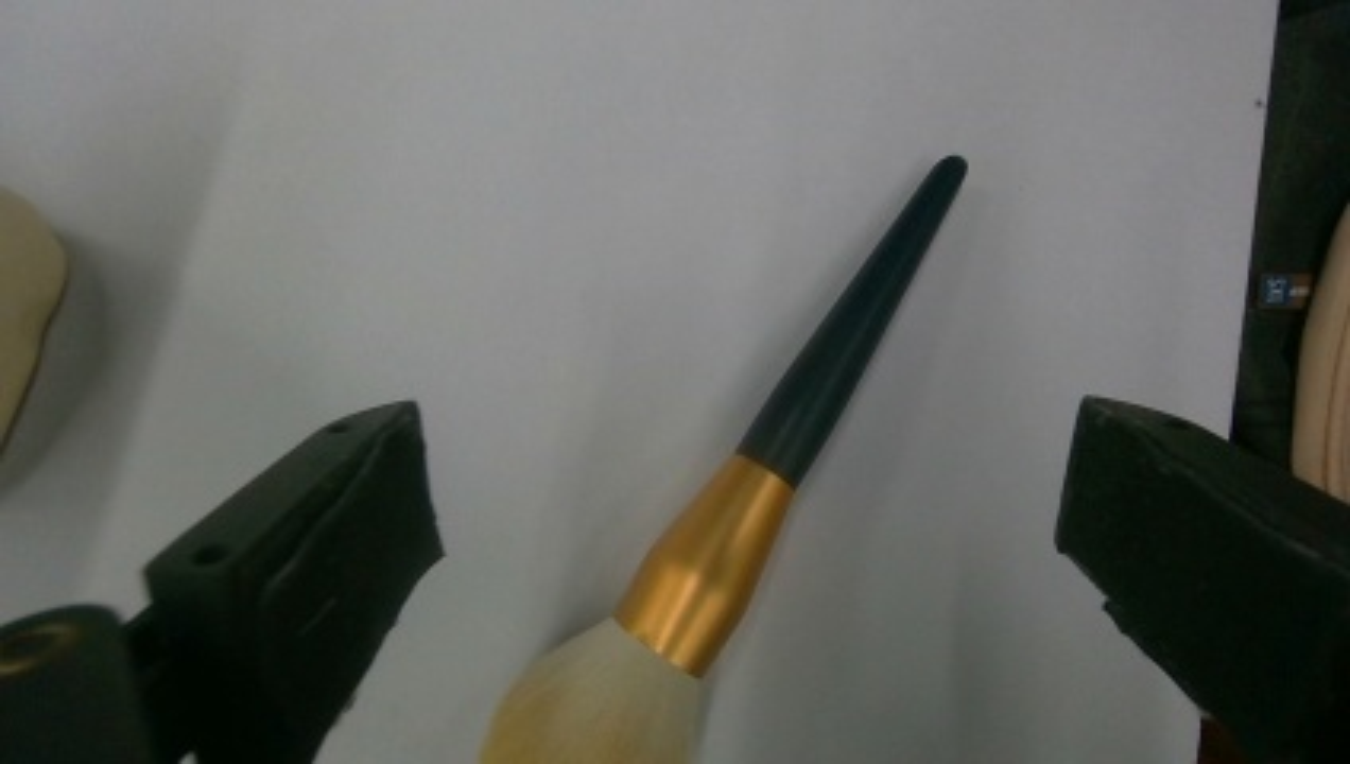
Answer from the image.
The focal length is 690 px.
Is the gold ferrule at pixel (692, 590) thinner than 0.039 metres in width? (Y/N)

Y

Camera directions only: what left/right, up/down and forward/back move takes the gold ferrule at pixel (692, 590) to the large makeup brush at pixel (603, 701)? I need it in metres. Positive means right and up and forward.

(-0.017, -0.018, -0.012)

